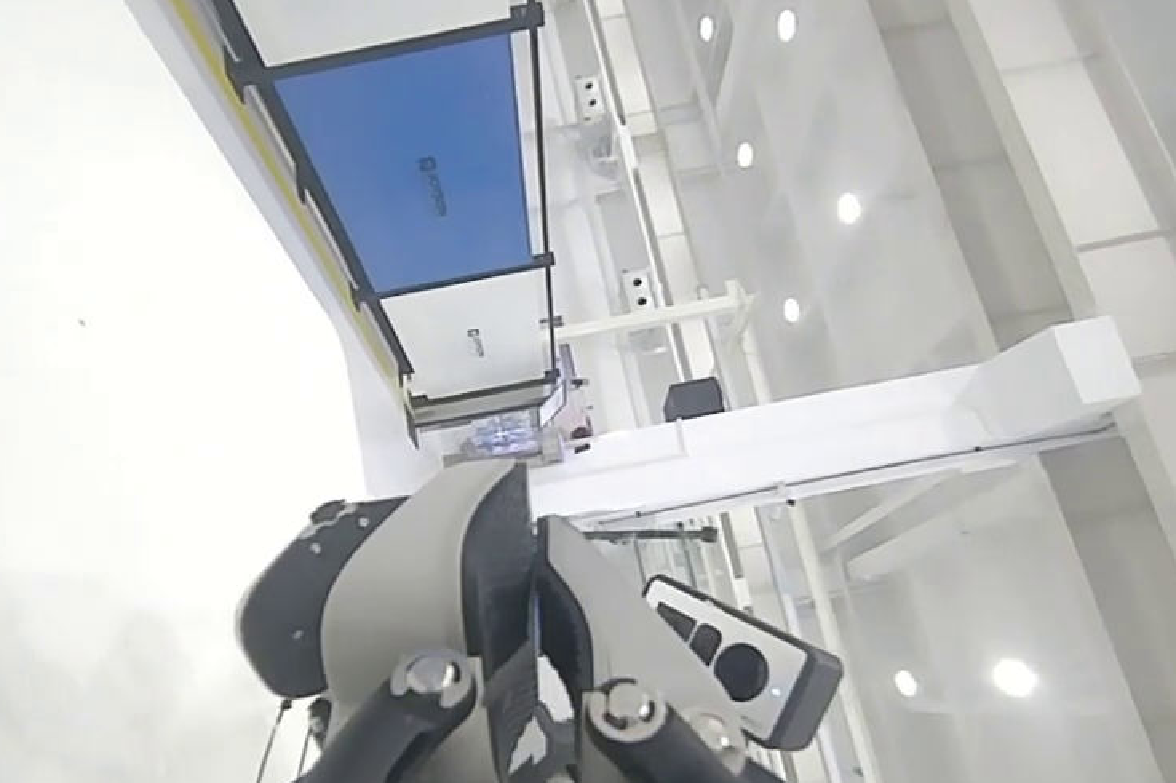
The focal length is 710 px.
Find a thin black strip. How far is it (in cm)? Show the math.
Location: (524, 15)
Edge pixels: (233, 81), (542, 14)
Size in the image = √((542 − 233)² + (81 − 14)²) = 316 px
Real size ≈ 81.2 cm
Distance = focal length × real size / size in the image = 710 × 81.2 / 316 = 182.4 cm
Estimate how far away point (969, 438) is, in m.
3.049
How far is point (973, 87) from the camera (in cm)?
343.4
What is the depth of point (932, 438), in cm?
308.4
